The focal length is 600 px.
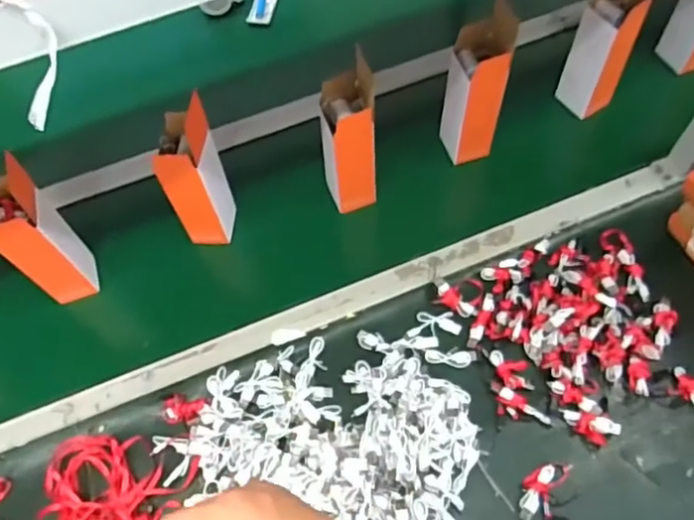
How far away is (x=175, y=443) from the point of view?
2.428ft

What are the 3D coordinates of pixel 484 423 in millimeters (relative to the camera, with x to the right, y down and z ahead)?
(168, 201, 742)

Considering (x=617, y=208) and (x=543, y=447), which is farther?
(x=617, y=208)

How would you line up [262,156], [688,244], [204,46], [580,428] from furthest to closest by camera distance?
[204,46] → [262,156] → [688,244] → [580,428]

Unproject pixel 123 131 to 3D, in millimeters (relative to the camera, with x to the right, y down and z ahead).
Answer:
(-441, -254, 1190)

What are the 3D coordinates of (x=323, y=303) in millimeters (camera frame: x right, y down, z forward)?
(-33, 60, 835)

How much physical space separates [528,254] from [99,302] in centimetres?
70.6

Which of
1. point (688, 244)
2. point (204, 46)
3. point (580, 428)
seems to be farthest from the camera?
point (204, 46)

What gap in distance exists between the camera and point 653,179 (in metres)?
0.896

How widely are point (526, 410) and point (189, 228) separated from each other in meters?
0.504

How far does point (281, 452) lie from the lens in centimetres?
70.6

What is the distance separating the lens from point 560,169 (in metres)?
1.059

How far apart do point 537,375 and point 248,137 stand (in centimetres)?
55.7

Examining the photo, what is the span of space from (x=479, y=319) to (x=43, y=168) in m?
0.880

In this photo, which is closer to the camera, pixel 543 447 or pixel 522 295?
pixel 543 447

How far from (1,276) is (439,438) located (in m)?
0.763

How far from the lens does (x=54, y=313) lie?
3.399 ft

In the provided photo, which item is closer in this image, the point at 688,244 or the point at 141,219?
the point at 688,244

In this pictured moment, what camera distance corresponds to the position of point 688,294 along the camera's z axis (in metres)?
0.775

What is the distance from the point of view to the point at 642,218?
83.5 centimetres

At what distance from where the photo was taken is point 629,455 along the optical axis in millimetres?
706

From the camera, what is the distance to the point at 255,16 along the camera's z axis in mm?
1070

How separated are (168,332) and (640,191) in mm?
793
